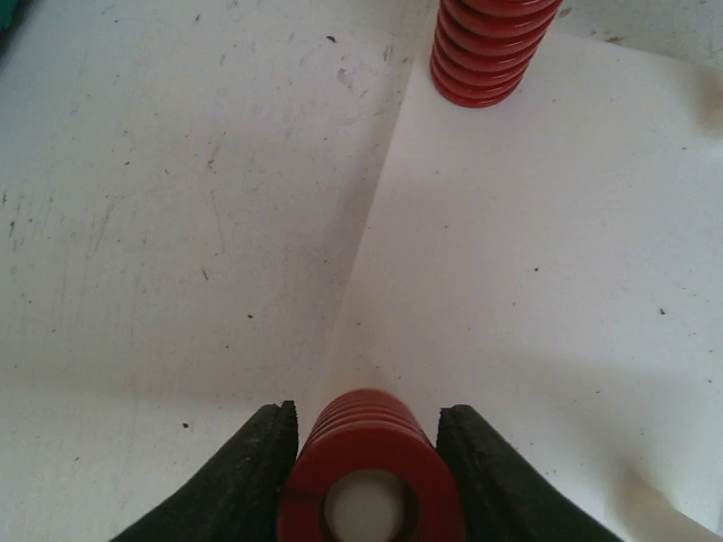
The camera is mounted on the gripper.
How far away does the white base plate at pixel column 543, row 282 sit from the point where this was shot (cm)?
Depth: 13 cm.
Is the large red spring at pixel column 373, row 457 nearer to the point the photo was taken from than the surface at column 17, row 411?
Yes.
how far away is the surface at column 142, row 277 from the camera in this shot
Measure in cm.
15 cm or so.
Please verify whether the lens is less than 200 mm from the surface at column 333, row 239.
Yes.
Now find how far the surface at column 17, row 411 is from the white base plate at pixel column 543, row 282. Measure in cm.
Close to 18 cm.
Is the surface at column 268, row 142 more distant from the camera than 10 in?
No.
